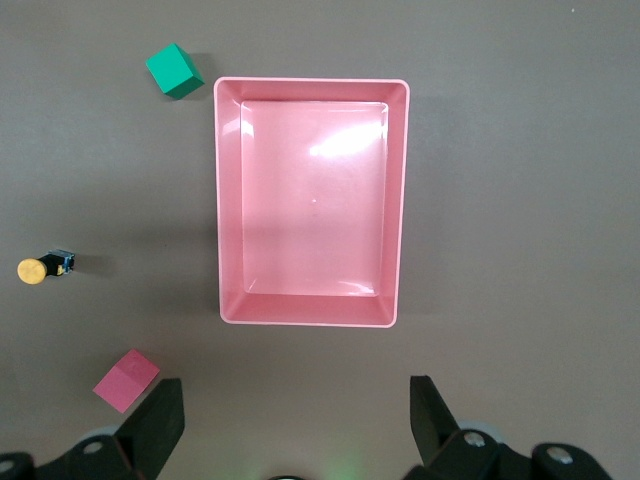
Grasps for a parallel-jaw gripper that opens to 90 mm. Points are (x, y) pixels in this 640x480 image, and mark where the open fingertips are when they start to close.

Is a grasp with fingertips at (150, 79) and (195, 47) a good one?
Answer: Yes

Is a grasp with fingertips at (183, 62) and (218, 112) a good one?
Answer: No

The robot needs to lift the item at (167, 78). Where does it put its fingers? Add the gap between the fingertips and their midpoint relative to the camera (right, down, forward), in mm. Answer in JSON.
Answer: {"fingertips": [[165, 45], [190, 101]], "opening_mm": 82, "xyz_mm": [-204, -238, 544]}

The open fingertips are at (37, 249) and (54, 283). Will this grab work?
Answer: Yes

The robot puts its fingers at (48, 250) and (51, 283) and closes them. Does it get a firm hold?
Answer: Yes

